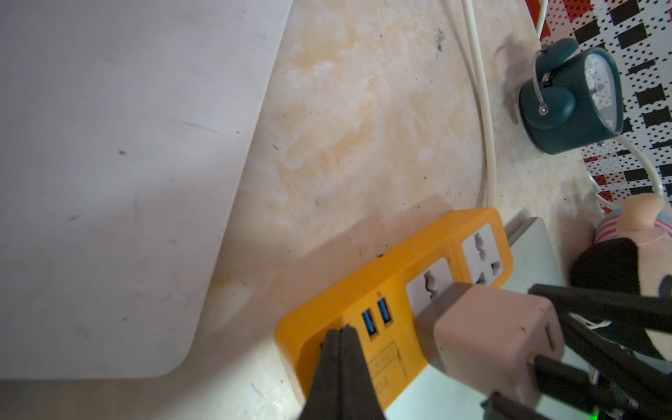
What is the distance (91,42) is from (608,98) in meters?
0.382

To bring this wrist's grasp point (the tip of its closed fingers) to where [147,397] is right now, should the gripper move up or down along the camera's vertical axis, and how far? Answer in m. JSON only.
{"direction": "down", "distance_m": 0.019}

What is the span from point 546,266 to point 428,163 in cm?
15.8

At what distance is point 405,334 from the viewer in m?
0.115

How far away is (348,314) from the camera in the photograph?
10.4 cm

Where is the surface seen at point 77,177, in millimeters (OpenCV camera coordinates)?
(-86, -9, 78)

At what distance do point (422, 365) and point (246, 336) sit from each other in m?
0.088

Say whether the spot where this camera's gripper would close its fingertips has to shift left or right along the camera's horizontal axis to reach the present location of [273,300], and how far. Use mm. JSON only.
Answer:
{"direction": "left", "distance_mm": 32}

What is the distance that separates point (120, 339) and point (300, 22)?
163mm

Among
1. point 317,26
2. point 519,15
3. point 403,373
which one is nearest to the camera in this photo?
point 403,373

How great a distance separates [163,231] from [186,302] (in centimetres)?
2.7

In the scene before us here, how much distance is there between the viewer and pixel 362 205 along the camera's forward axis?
0.485 feet

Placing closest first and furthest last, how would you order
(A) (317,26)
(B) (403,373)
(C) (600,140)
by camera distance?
(B) (403,373) < (A) (317,26) < (C) (600,140)

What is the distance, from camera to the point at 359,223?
0.145 m

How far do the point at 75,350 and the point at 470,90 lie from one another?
0.940 feet

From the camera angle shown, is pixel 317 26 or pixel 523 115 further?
pixel 523 115

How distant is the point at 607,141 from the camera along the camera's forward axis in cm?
36.8

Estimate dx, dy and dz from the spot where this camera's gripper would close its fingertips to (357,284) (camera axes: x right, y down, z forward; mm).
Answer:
(10, -13, 26)

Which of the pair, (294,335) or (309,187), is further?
(309,187)

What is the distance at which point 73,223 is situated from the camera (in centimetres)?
7.6

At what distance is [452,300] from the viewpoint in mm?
120

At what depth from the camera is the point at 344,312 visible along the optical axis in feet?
0.338

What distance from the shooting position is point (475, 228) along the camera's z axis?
0.149 m

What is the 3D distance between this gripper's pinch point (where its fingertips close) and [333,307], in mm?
16

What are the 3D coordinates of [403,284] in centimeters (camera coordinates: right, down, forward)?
(3.3, 3.6, 11.8)

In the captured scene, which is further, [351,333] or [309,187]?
[309,187]

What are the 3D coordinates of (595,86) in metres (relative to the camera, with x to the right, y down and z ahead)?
(0.242, -0.106, 0.221)
